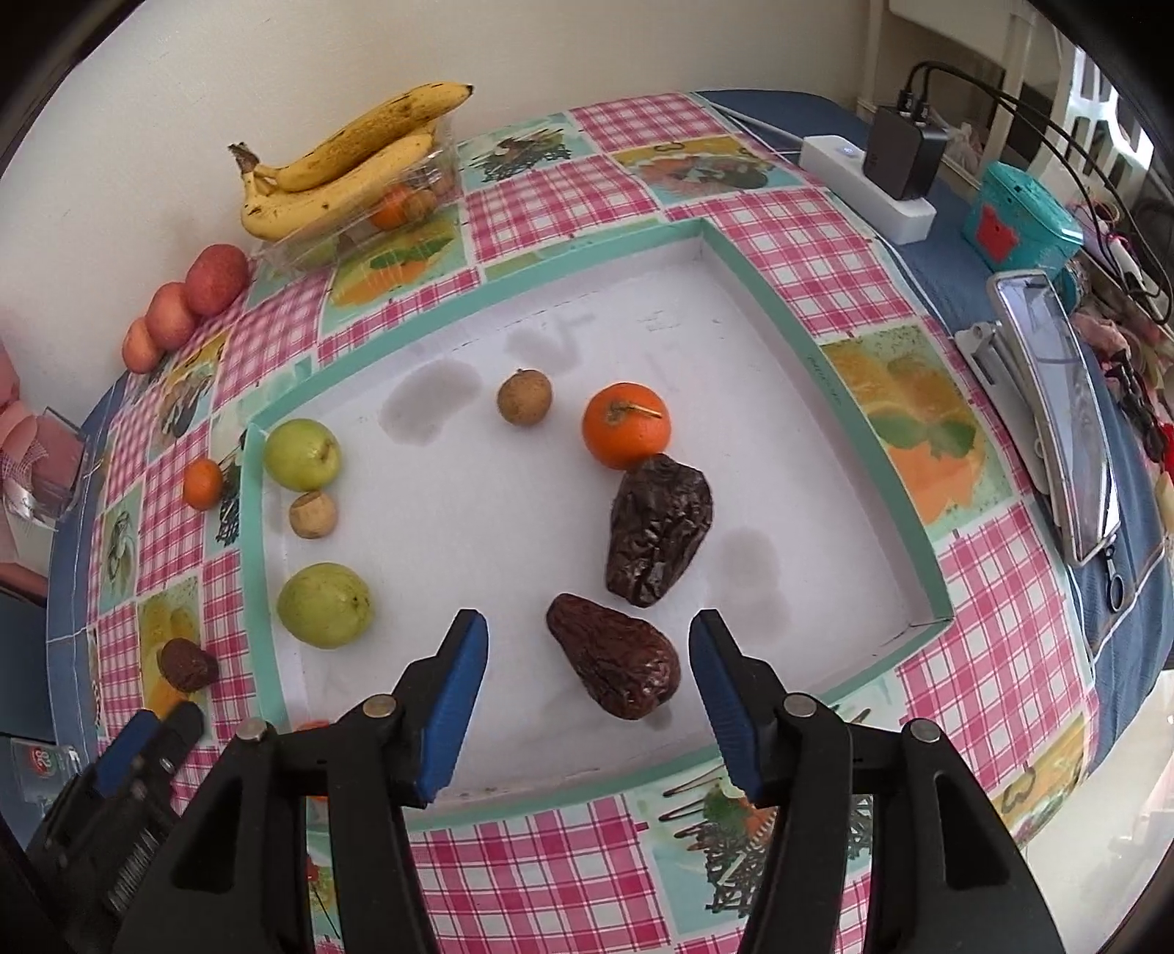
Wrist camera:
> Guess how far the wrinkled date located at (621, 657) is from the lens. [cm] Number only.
14
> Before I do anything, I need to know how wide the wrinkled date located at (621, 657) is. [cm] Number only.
3
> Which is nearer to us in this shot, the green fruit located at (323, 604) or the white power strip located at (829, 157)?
green fruit
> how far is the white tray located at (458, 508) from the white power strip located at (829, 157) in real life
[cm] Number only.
36
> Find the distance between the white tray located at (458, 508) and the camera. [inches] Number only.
8
